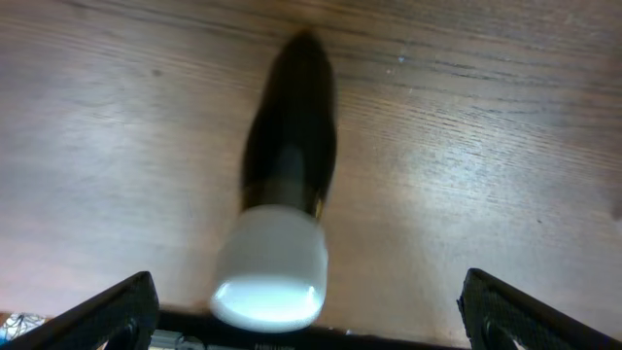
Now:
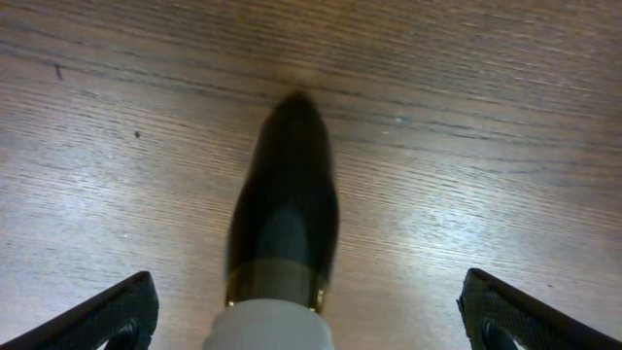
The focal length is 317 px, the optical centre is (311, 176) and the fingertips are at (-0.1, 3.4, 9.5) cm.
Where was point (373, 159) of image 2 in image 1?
[376, 98]
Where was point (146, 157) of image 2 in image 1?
[165, 95]
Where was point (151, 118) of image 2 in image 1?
[167, 57]
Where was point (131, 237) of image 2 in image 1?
[156, 169]
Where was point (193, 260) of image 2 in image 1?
[212, 190]
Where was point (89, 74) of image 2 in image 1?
[108, 13]
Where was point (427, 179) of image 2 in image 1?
[427, 118]
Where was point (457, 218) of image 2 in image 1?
[455, 156]
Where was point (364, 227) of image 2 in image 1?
[367, 162]
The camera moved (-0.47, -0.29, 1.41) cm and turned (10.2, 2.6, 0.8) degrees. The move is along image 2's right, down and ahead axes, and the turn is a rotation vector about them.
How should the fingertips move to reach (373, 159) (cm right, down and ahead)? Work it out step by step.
In image 1: (376, 98)
Lens distortion: small
With the camera's turn undone = (376, 98) rotated by (-10.2, -2.6, -0.8) degrees = (359, 156)
Parallax in x = 359 − 373 = -14 px
Pixels from centre = 359 − 311 = 48 px
Depth = (focal length × move right − pixels from centre × move ahead) ÷ parallax = (317 × (-0.47) − 48 × 1.41) ÷ (-14) = (-148.99 − 67.68) ÷ (-14) = -216.67 ÷ (-14) = 15.5 cm
Right of the camera = (x − centre x) × depth ÷ focal length = (373 − 311) × 15.5 ÷ 317 = 3.0 cm
Down from the camera = (y − centre y) × depth ÷ focal length = (159 − 176) × 15.5 ÷ 317 = -0.8 cm
Offset = (right, down, depth) − fingertips = (3.0, -0.8, 15.5) − (-0.1, 3.4, 9.5) = (3.1, -4.2, 6.0) cm
Would closing now pinch that exact spot? no
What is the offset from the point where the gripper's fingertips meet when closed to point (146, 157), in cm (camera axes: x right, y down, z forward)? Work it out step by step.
In image 1: (165, 95)
Lens distortion: small
With the camera's turn undone = (165, 95) rotated by (-10.2, -2.6, -0.8) degrees = (151, 154)
Parallax in x = 151 − 146 = 5 px, too small to triangulate
Depth ≈ 15.7 cm
Right of the camera = (x − centre x) × depth ÷ focal length = (146 − 311) × 15.7 ÷ 317 = -8.2 cm
Down from the camera = (y − centre y) × depth ÷ focal length = (157 − 176) × 15.7 ÷ 317 = -0.9 cm
Offset = (right, down, depth) − fingertips = (-8.2, -0.9, 15.7) − (-0.1, 3.4, 9.5) = (-8.1, -4.3, 6.2) cm
Would closing now pinch that exact spot? no
